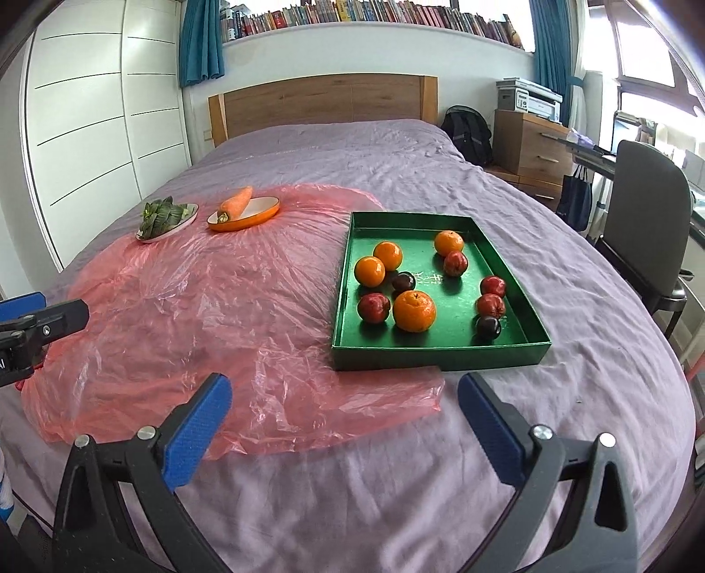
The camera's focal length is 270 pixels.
Q: What is the distance between the camera and the surface at (x=306, y=521)?
A: Approx. 13.8 centimetres.
Q: please estimate depth for the surface at (x=394, y=240)
A: Approx. 43.3 centimetres.
Q: Estimate the distance that separates the surface at (x=448, y=209) and the surface at (x=394, y=240).
A: Approx. 18.9 centimetres.
Q: How much farther off is the surface at (x=306, y=218) than the surface at (x=305, y=487)?
A: Approx. 35.0 centimetres.
Q: If I'm looking through this camera, how far away is the surface at (x=448, y=209)?
A: Approx. 52.3 centimetres.
Q: Can you tell how far the surface at (x=318, y=372) is from the camera?
A: Approx. 23.9 centimetres.
Q: How far is the surface at (x=375, y=364) located from the surface at (x=318, y=372)?
A: Approx. 5.2 centimetres.
Q: What's the distance from my viewpoint to the surface at (x=375, y=364)?
A: Approx. 23.8 centimetres.
